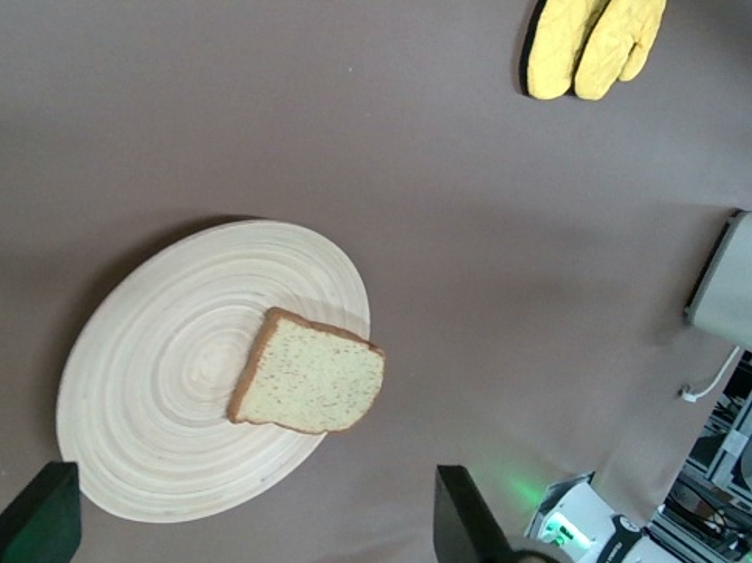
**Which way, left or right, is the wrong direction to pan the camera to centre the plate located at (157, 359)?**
right

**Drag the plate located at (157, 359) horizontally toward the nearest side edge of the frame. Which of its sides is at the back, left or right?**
right

